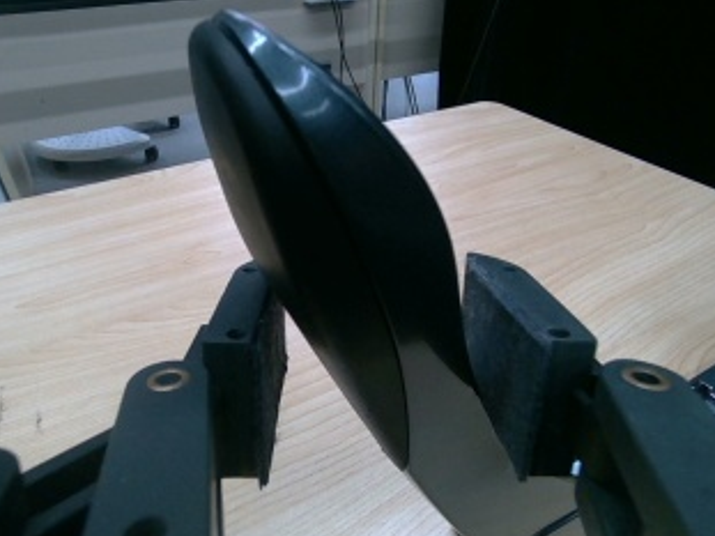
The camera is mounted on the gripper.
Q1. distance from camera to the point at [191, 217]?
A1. ~0.46 meters

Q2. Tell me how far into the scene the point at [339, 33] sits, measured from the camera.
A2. ~1.55 meters

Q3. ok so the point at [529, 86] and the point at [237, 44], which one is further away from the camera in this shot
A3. The point at [529, 86]

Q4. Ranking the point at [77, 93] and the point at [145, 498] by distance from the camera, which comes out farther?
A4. The point at [77, 93]

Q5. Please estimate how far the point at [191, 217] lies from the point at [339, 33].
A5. ~1.29 meters

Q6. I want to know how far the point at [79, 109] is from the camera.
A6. ~1.31 meters

